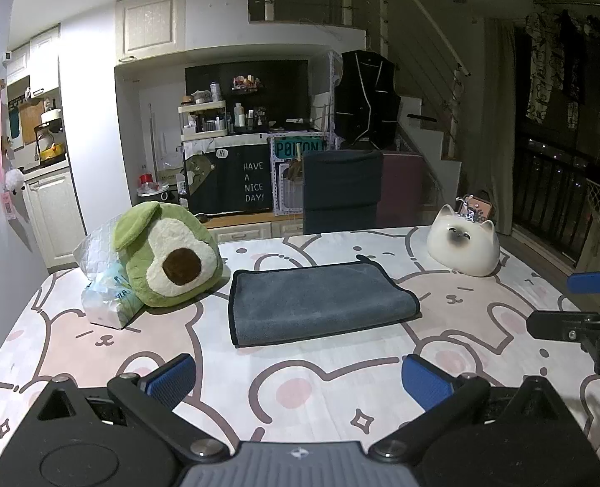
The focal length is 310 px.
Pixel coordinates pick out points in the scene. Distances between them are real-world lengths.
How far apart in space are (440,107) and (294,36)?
1.239 m

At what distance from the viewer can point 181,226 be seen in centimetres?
52.4

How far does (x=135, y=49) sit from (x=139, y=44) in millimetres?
42

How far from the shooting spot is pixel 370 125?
2060 mm

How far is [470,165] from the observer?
281.3cm

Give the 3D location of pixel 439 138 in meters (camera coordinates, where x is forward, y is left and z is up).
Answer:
(2.252, -1.113, 0.881)

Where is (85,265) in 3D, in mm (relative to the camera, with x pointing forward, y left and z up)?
(430, 357, -25)

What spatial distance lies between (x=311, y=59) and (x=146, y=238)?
228.1cm

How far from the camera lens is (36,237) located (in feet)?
6.121

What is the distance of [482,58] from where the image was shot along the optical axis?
2.299 meters

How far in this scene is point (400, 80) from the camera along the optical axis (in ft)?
6.616

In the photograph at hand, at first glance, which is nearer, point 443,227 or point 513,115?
point 443,227

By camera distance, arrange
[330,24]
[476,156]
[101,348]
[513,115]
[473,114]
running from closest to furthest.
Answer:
[101,348]
[330,24]
[513,115]
[473,114]
[476,156]

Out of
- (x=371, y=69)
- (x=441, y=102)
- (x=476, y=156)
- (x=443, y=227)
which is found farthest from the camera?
(x=476, y=156)

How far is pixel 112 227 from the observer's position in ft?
1.606

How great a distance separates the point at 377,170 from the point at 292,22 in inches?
48.12

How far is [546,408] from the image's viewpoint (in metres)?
0.062

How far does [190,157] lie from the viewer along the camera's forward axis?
207.1cm

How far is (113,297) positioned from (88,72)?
1.993 metres

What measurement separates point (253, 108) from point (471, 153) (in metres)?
2.145

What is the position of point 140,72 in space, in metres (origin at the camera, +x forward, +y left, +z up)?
(1.932, 1.210, 1.372)

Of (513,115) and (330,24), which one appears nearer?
(330,24)

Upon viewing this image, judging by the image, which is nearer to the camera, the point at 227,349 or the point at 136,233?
the point at 227,349
